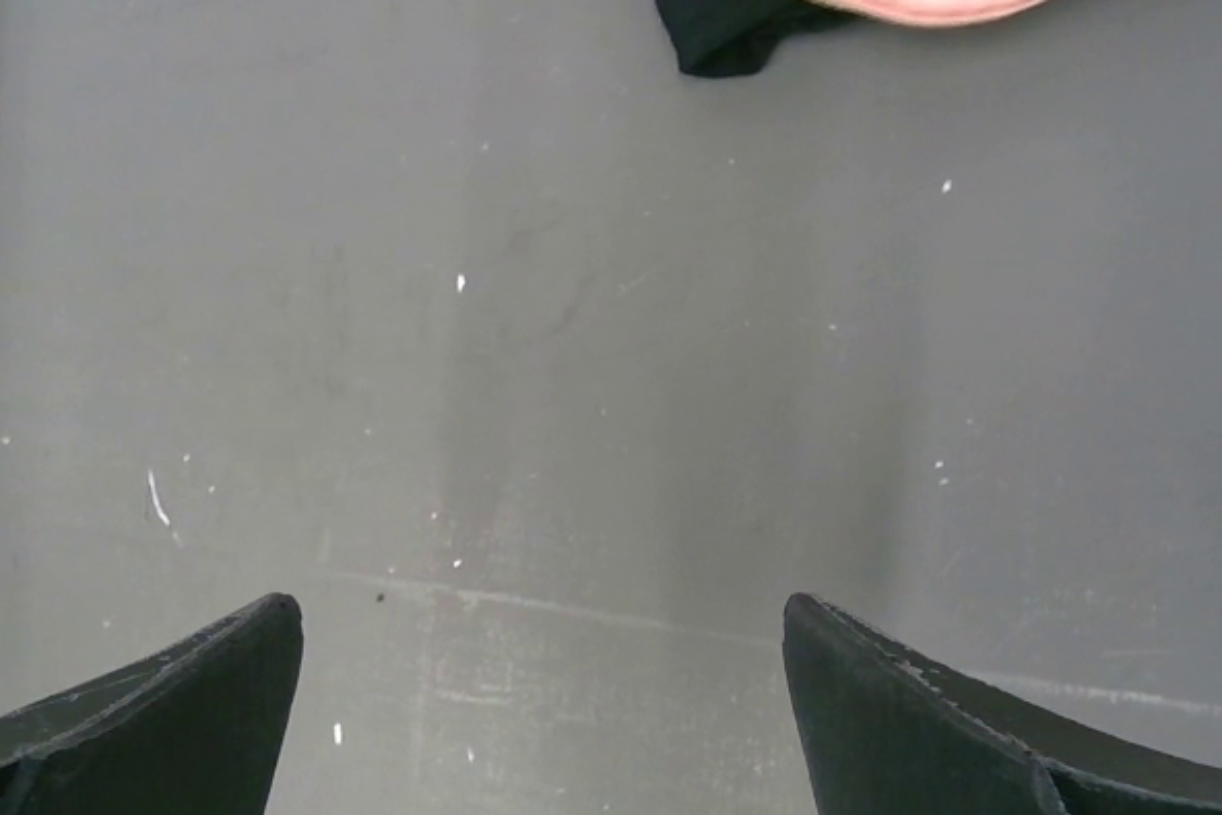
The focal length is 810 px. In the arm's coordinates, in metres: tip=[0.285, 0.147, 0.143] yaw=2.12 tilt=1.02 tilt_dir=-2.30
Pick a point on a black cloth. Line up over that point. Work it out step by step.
Black cloth: pixel (719, 36)
Where the gripper would land: (710, 593)
Gap right in the picture ≈ 0.011 m
Gap up in the picture ≈ 0.176 m
Picture right, in the arm's axes = (cos(yaw), sin(yaw)) = (cos(2.12), sin(2.12)) = (-0.522, 0.853)
Picture up, in the arm's axes = (-sin(yaw), cos(yaw)) = (-0.853, -0.522)
Move = gap right × picture right + gap up × picture up = 0.011 × (-0.522, 0.853) + 0.176 × (-0.853, -0.522) = (-0.156, -0.082) m
Target = tip + move = (0.285, 0.147) + (-0.156, -0.082) = (0.129, 0.065) m
Length of the move = √((-0.156)² + (-0.082)²) = 0.176 m
Lined up before the move (within 0.02 m)? 0.176 ≥ 0.02, so no
